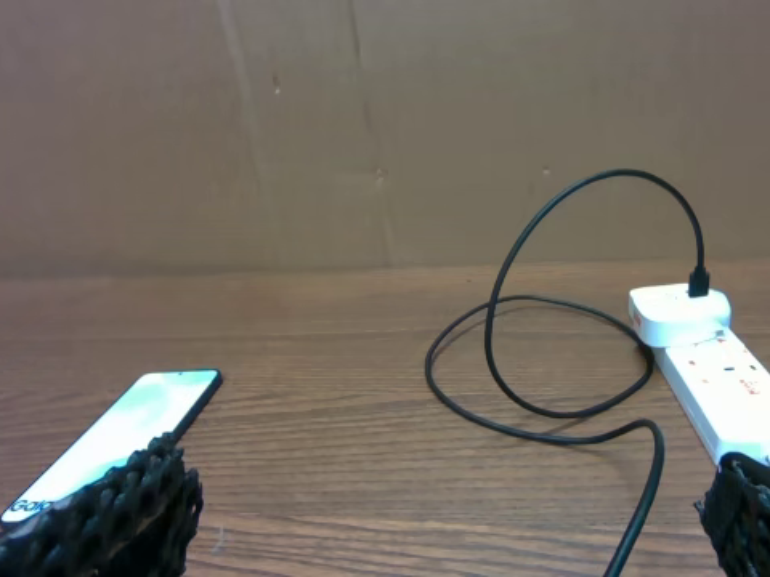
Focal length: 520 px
Query: Measure how far the phone is from the gripper's fingertips. [inches]
Result: 15.7
